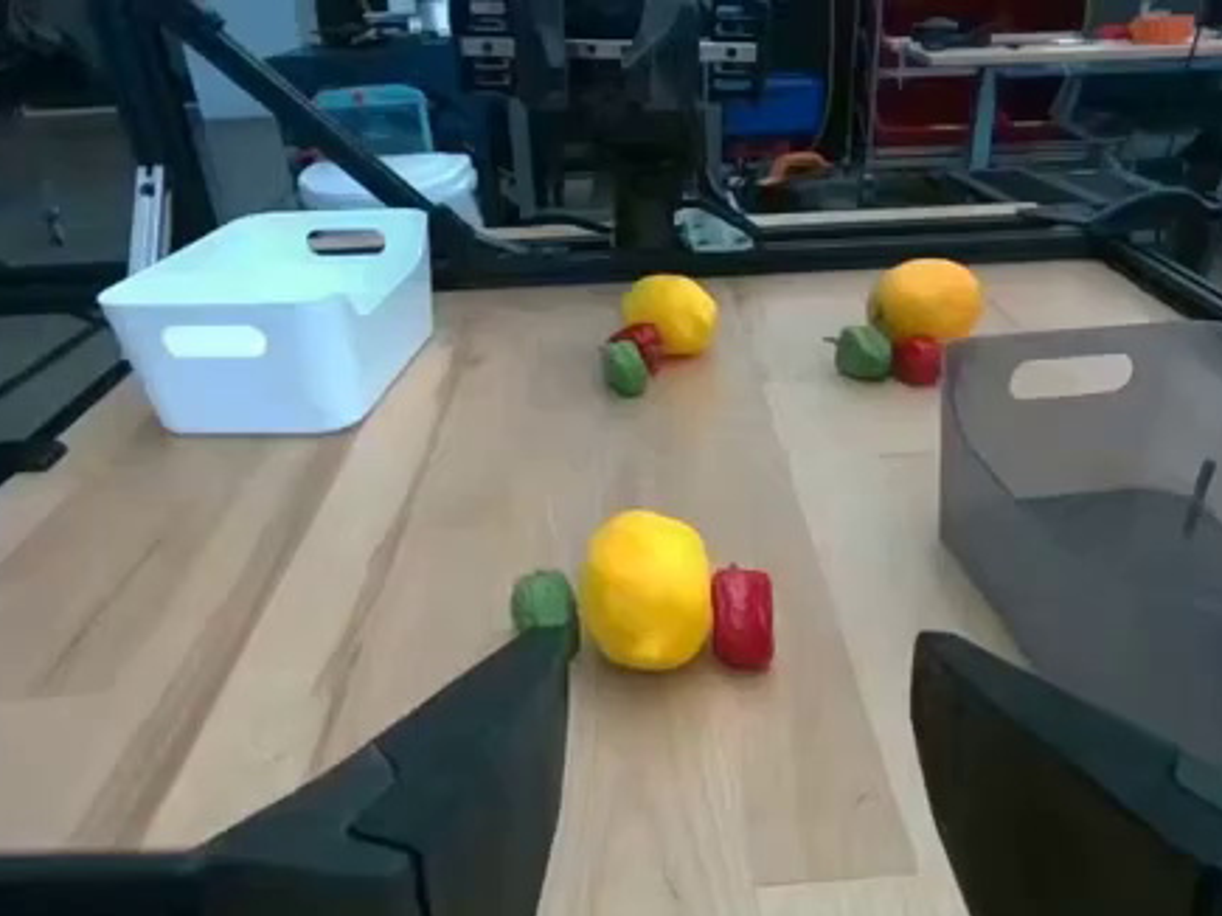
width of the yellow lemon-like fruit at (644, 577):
4.6cm
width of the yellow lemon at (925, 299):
4.9cm
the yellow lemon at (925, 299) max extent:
6.9cm
